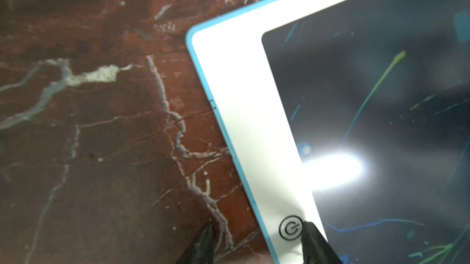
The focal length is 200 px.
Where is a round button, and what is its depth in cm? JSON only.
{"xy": [290, 228], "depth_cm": 10.1}
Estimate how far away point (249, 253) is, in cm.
10.2
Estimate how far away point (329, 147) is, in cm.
9.7
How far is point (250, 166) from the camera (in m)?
0.093
